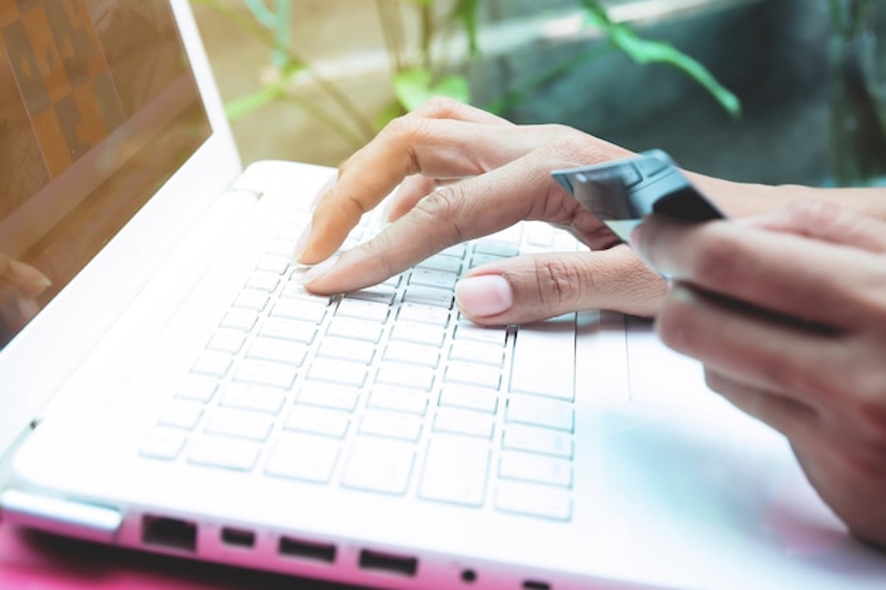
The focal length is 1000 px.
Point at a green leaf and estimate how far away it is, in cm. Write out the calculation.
Position in the image: (428, 87)
Endpoints: (394, 87), (469, 87)
Size in the image = 469 - 394 = 75 px
Actual size: about 3.6 cm
Distance = focal length * actual size / size in the image = 1000 * 3.6 / 75 = 48.0 cm
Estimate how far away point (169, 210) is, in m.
0.311
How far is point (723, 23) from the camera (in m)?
0.635
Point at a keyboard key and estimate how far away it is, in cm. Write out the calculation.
Position in the image: (545, 358)
Endpoints: (538, 394), (552, 320)
Size in the image = sqrt((552 - 538)^2 + (394 - 320)^2) = 75 px
Actual size: about 2.1 cm
Distance = focal length * actual size / size in the image = 1000 * 2.1 / 75 = 28.0 cm
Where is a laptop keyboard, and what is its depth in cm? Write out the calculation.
Position in the image: (382, 388)
Endpoints: (187, 375), (569, 401)
Size in the image = sqrt((569 - 187)^2 + (401 - 375)^2) = 383 px
Actual size: about 9.8 cm
Distance = focal length * actual size / size in the image = 1000 * 9.8 / 383 = 25.6 cm
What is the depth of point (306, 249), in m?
0.308
